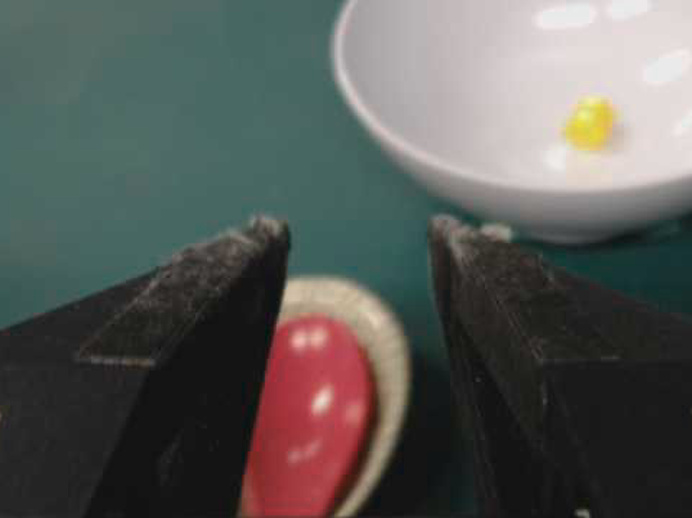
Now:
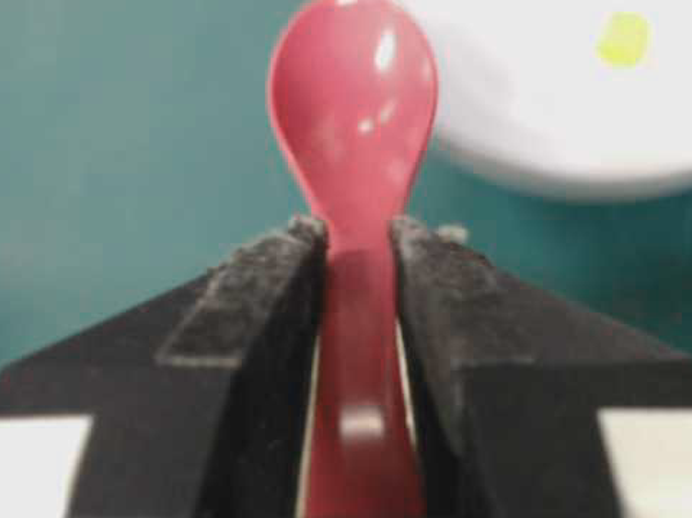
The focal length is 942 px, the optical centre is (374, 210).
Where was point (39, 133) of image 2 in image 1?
[56, 152]
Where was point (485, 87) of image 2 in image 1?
[465, 143]
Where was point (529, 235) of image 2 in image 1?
hidden
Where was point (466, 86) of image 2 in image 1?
[448, 137]
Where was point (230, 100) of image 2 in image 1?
[235, 143]
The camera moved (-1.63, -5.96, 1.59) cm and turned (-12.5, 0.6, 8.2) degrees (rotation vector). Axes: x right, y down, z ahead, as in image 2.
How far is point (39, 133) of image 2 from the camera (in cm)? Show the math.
Match in image 1: (56, 152)
Lens distortion: small
Corrected for the turn = (56, 152) rotated by (12.5, -0.6, -8.2) degrees = (14, -11)
Parallax in y = -11 − 133 = -144 px
Pixels from centre = -11 − 210 = -221 px
Depth = (focal length × move down − pixels from centre × move ahead) ÷ parallax = (942 × (-5.96) − (-221) × 1.59) ÷ (-144) = (-5614.32 − (-351.39)) ÷ (-144) = -5262.93 ÷ (-144) = 36.5 cm
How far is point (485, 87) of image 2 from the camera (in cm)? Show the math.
Match in image 1: (465, 143)
Lens distortion: small
Corrected for the turn = (465, 143) rotated by (12.5, -0.6, -8.2) degrees = (433, -82)
Parallax in y = -82 − 87 = -169 px
Pixels from centre = -82 − 210 = -292 px
Depth = (focal length × move down − pixels from centre × move ahead) ÷ parallax = (942 × (-5.96) − (-292) × 1.59) ÷ (-169) = (-5614.32 − (-464.28)) ÷ (-169) = -5150.04 ÷ (-169) = 30.5 cm
